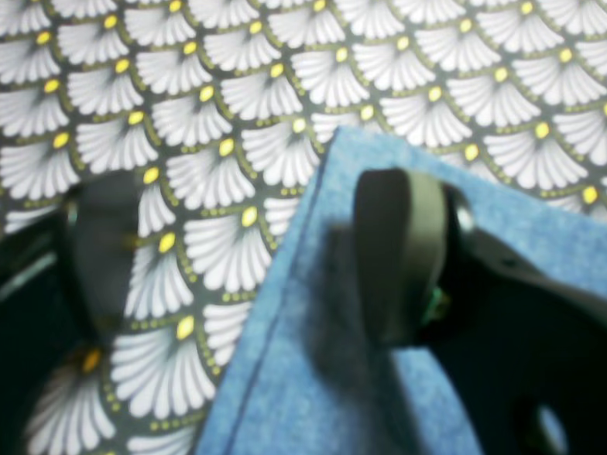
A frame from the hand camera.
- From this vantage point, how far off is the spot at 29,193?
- about 13.1 centimeters
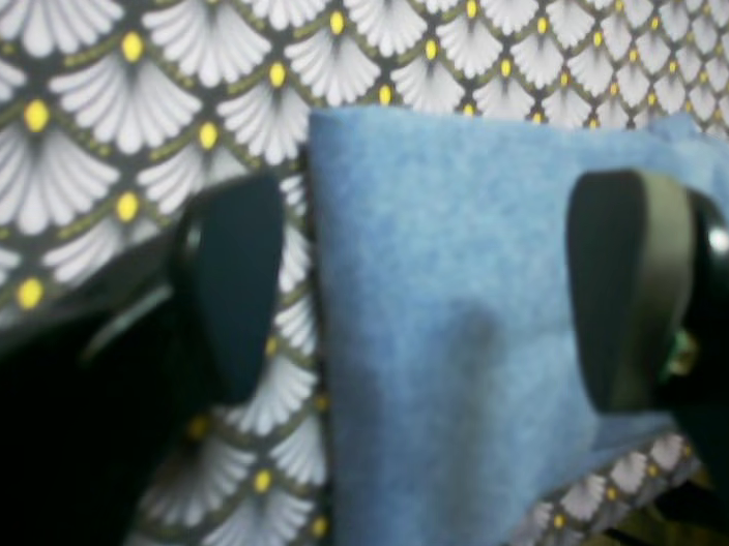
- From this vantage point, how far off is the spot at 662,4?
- about 26.7 centimeters
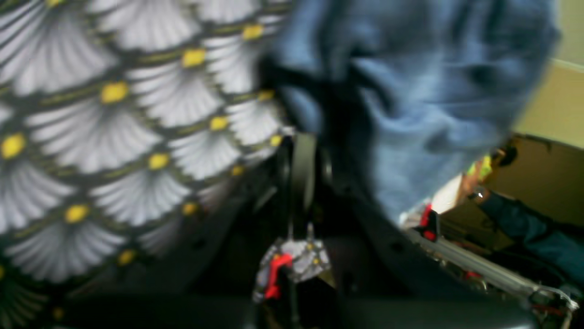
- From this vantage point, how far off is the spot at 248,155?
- about 12.5 centimeters
